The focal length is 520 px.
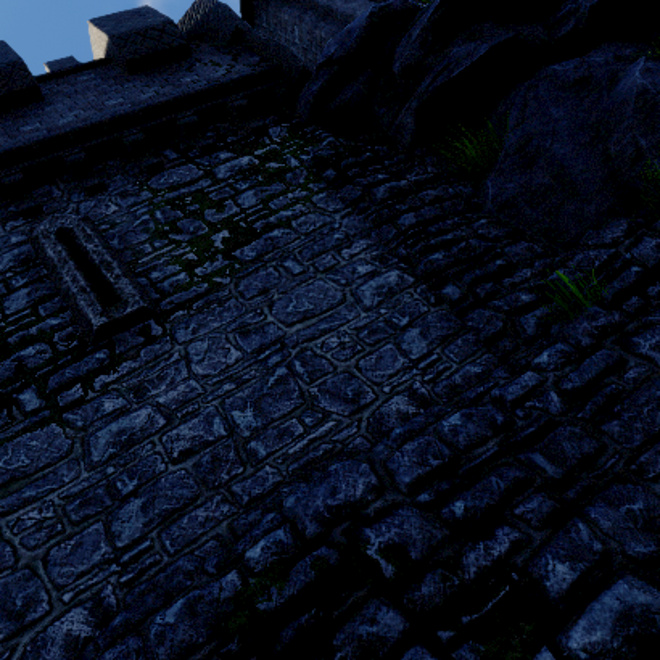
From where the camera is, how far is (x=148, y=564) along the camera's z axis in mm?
4080

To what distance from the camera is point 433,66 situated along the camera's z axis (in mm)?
8529

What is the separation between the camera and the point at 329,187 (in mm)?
8067

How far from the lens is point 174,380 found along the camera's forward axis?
544 centimetres

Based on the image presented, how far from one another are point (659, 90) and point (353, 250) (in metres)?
4.15

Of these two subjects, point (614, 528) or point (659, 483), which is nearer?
point (614, 528)

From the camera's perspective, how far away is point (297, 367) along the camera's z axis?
5620mm

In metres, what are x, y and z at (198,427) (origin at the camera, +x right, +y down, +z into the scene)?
(-1.34, 1.00, 5.04)

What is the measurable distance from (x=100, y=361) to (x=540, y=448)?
4582mm

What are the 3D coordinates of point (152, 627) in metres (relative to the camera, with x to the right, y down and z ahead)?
(-1.31, 2.18, 3.50)

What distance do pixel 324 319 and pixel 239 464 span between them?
211 cm

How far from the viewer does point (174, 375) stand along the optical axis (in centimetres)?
549

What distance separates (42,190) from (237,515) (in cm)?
640

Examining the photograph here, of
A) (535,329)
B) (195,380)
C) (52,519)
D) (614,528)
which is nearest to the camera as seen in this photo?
(614,528)

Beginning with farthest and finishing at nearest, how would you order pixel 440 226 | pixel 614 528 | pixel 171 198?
pixel 171 198
pixel 440 226
pixel 614 528

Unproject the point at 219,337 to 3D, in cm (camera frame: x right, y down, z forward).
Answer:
(-130, 10, 590)

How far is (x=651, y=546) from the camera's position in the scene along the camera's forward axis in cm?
384

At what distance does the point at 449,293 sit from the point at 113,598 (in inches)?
188

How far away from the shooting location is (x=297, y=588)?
3.65 m

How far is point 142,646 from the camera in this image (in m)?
3.44

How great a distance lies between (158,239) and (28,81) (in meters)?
4.61

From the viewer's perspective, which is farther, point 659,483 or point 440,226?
point 440,226

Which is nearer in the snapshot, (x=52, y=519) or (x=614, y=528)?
(x=614, y=528)
